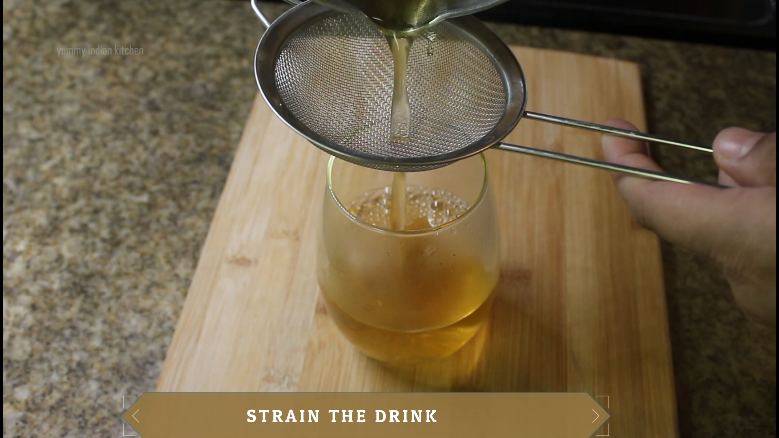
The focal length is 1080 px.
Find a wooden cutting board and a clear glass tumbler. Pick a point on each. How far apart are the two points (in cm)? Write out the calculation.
Wooden cutting board: pixel (539, 293), depth ≈ 57.5 cm
Clear glass tumbler: pixel (409, 263), depth ≈ 48.9 cm
Offset across the image ≈ 7.3 cm
Depth offset = 57.5 − 48.9 = 8.6 cm
Distance = √(offset across the image² + depth offset²) = √(7.3² + 8.6²) = 11.3 cm
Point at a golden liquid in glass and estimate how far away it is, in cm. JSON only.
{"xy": [409, 284], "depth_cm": 49.4}
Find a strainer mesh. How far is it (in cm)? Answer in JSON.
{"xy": [363, 88], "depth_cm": 56.9}
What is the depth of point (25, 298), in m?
0.61
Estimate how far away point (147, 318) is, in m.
0.61
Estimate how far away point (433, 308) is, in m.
0.50
